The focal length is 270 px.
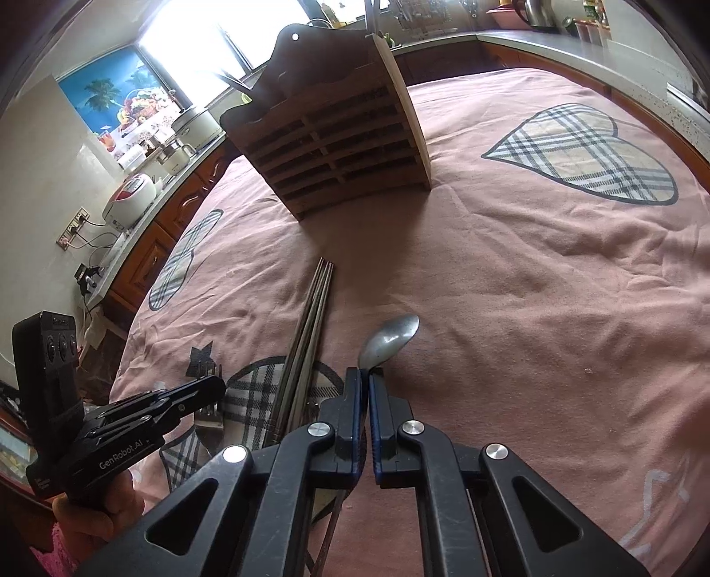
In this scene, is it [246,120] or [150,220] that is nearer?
[246,120]

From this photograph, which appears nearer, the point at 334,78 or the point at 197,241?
the point at 334,78

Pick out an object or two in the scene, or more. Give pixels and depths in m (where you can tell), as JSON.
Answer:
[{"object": "rice cooker", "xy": [132, 195]}, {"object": "spoon", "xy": [391, 339], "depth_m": 0.114}]

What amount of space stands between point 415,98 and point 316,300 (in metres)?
0.41

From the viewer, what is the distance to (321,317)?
17.7 cm

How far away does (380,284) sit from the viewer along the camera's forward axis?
174 millimetres

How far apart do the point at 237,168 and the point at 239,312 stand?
0.51m

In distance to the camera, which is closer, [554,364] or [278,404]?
[554,364]

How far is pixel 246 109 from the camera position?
18.8 cm

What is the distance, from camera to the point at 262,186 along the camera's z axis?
382 mm

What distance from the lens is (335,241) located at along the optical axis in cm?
21.9

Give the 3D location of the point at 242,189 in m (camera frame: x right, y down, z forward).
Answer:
(-0.213, -0.207, 0.426)

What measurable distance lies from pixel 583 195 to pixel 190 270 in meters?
0.44

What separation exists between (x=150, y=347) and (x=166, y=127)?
225.8cm

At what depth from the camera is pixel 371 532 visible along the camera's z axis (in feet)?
0.32

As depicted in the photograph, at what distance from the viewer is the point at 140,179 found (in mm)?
912

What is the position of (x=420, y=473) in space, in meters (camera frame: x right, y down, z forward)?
(0.017, 0.047, 0.064)

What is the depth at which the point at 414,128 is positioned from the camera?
180 mm
